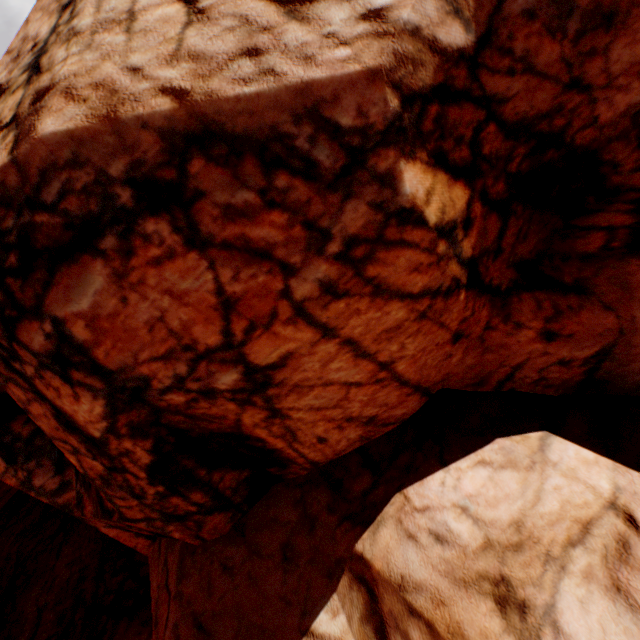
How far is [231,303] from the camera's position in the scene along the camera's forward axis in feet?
10.8

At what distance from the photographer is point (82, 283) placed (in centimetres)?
326

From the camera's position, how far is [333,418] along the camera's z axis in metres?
4.18

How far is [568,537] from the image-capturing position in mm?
2893

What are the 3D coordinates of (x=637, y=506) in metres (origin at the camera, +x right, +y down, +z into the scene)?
(2.82, 1.66, 2.84)

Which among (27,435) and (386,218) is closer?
(386,218)

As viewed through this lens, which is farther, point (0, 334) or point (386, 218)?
point (0, 334)

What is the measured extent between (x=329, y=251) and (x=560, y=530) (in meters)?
3.37

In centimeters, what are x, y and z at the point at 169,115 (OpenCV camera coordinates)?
(-133, -181, 283)

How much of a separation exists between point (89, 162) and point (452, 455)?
5.02 metres

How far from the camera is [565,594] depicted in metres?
2.68

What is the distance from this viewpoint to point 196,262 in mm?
3176

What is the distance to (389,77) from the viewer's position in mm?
2764

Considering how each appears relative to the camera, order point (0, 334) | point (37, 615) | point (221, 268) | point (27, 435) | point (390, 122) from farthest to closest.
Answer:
point (37, 615), point (27, 435), point (0, 334), point (221, 268), point (390, 122)

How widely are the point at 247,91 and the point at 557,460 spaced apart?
4.76m

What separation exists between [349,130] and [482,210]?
1.71 metres

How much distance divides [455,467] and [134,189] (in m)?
4.62

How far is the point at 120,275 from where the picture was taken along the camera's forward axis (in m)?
3.22

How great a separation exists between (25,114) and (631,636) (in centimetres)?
685

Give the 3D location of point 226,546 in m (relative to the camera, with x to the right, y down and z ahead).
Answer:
(-1.43, 3.47, 4.90)

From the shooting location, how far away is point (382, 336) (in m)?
3.53

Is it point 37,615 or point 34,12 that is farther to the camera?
point 37,615

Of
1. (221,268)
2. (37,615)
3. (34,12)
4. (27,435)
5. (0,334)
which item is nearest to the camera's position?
(221,268)
